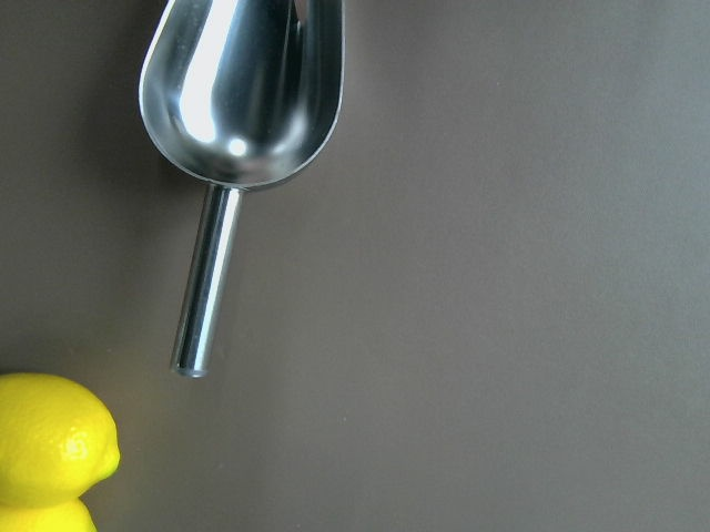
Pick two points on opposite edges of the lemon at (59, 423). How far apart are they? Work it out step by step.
Real span ≈ 6.5 cm
Endpoints: (59, 377), (59, 502)
Apparent span = 502 - 377 = 125 px
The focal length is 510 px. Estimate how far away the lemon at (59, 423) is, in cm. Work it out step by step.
Depth = focal length * real span / apparent span = 510 * 6.5 / 125 = 26.5 cm
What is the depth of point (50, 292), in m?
0.304
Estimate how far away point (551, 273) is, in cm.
30.2
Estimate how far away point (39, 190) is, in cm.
29.7
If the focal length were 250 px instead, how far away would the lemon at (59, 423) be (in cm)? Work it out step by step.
Depth = focal length * real span / apparent span = 250 * 6.5 / 125 = 13.0 cm
